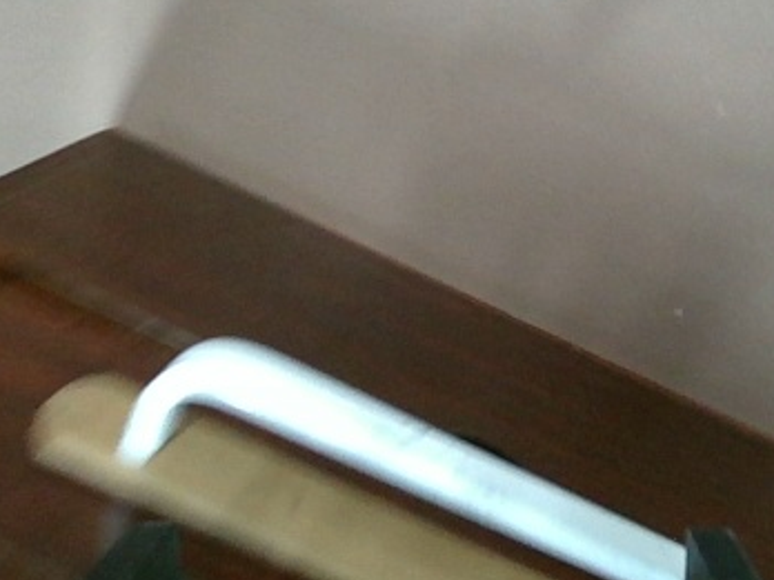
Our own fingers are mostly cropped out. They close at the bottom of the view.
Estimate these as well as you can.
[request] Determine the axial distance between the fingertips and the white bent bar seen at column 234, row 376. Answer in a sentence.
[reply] Along the tool axis, the white bent bar seen at column 234, row 376 sits beyond the tool tip by 2.3 cm.
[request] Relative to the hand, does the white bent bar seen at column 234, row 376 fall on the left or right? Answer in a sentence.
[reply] The white bent bar seen at column 234, row 376 lies to the gripper's left.
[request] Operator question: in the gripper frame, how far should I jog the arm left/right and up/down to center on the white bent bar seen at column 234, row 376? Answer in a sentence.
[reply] To line the gripper up with the white bent bar seen at column 234, row 376 in its own frame, it should move 4.3 cm left and 3.3 cm up.
